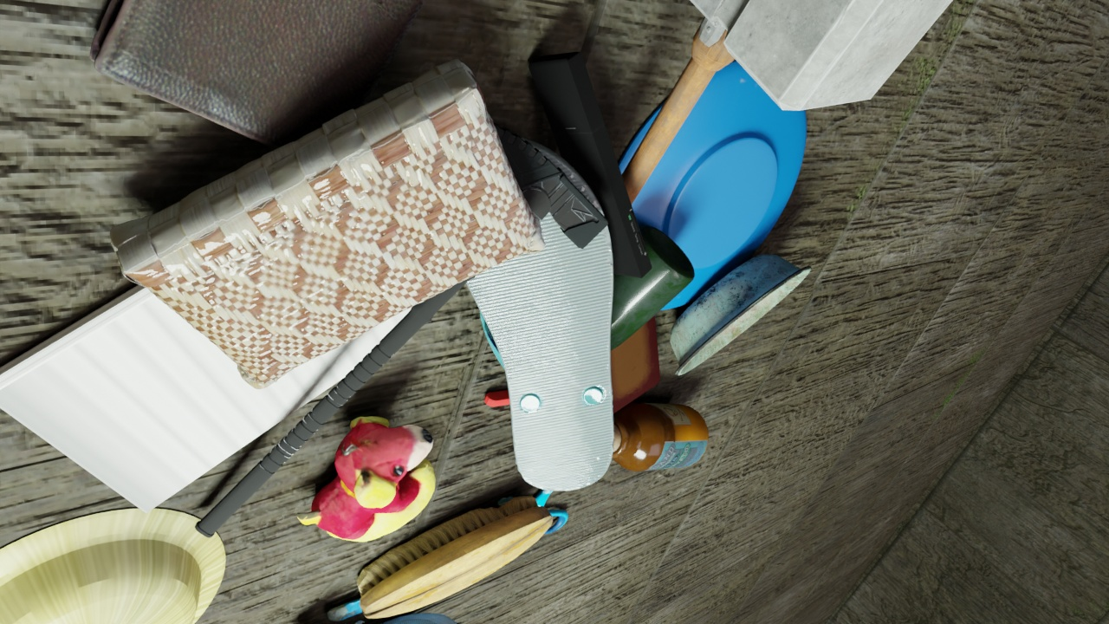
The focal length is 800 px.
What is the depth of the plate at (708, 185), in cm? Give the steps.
Edge pixels: (792, 111), (666, 308)
Real span across the line of sight ≈ 19.1 cm
Apparent span = √((792 - 666)² + (308 - 111)²) = 234 px
Distance = focal length × real span / apparent span = 800 × 19.1 / 234 = 65.3 cm
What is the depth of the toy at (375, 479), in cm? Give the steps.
Edge pixels: (411, 424), (345, 540)
Real span across the line of sight ≈ 9.7 cm
Apparent span = √((411 - 345)² + (540 - 424)²) = 133 px
Distance = focal length × real span / apparent span = 800 × 9.7 / 133 = 58.3 cm
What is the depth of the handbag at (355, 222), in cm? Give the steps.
Edge pixels: (133, 282), (487, 107)
Real span across the line of sight ≈ 20.2 cm
Apparent span = √((487 - 133)² + (282 - 107)²) = 395 px
Distance = focal length × real span / apparent span = 800 × 20.2 / 395 = 40.9 cm
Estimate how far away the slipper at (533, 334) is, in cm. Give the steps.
Edge pixels: (541, 145), (539, 487)
Real span across the line of sight ≈ 23.4 cm
Apparent span = √((541 - 539)² + (487 - 145)²) = 342 px
Distance = focal length × real span / apparent span = 800 × 23.4 / 342 = 54.7 cm
